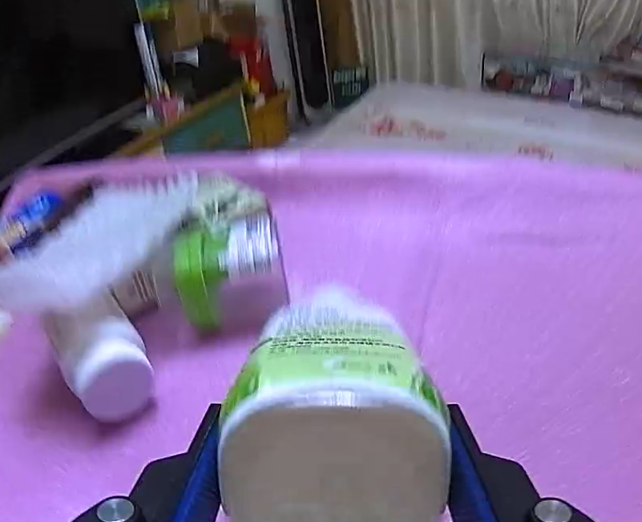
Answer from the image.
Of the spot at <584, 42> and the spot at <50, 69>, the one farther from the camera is the spot at <584, 42>.
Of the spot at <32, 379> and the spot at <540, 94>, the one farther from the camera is the spot at <540, 94>.
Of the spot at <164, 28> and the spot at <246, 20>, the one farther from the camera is the spot at <246, 20>.
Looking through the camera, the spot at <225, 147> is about 210 centimetres away.
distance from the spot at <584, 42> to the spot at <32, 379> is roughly 279 centimetres
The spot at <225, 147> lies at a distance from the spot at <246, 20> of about 67 centimetres.
